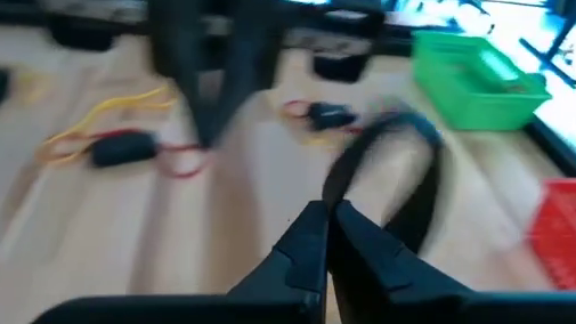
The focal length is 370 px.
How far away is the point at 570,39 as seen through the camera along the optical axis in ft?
10.226

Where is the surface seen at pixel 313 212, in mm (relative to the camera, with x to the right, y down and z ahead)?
(6, 13, 93)

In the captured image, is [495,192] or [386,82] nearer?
[495,192]

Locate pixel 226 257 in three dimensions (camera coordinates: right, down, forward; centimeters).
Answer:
(-4.4, 6.7, 26.5)

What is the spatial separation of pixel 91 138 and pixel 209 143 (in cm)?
23.2

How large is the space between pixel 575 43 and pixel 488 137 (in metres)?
3.645

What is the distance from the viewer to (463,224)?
31.5 centimetres

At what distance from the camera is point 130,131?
32.6 cm

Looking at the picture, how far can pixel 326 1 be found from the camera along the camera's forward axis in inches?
7.54

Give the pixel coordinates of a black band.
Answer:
[387,170]

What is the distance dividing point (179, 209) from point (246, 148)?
0.091 meters

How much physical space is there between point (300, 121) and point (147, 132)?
0.503 feet

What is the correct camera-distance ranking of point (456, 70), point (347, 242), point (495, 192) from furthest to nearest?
point (456, 70), point (495, 192), point (347, 242)

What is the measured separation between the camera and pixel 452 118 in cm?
41.2

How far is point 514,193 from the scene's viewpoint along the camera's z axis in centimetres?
35.1

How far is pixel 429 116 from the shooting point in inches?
16.95

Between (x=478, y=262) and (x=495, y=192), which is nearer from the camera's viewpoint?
(x=478, y=262)

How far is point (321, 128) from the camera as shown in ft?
1.254
